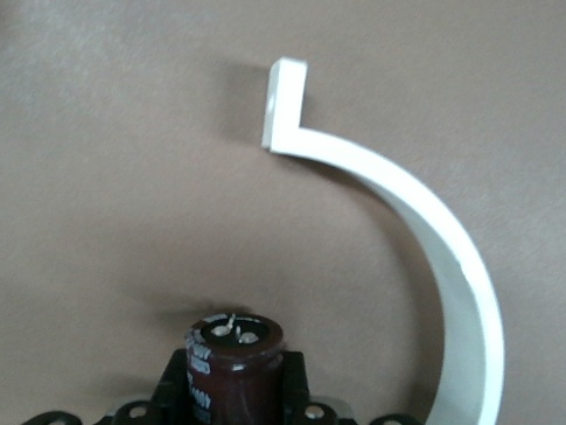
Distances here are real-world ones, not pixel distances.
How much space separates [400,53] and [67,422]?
14.7 cm

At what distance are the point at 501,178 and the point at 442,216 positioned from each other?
0.148ft

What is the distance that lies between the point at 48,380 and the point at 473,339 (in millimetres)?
143

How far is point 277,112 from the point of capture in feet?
0.406

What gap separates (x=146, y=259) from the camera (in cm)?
14.7

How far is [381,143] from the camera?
0.156 meters

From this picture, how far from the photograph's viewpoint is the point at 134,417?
11.3cm

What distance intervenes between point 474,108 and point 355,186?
0.166ft

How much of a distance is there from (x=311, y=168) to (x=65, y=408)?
11.6 cm

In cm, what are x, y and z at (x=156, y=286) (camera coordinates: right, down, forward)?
(-4.2, 2.5, 14.8)

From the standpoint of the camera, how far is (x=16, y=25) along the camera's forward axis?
0.131 metres

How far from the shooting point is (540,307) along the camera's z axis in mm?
176

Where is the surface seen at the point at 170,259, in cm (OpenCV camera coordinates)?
(-3.7, 1.6, 14.8)

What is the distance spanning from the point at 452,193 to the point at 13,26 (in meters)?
0.152

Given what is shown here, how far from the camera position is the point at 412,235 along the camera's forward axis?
16.2 cm

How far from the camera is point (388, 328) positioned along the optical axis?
0.542ft

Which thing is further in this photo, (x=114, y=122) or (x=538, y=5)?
(x=538, y=5)

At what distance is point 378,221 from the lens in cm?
16.0

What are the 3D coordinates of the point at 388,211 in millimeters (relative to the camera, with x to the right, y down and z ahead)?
(37, 0, 160)

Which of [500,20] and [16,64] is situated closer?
[16,64]
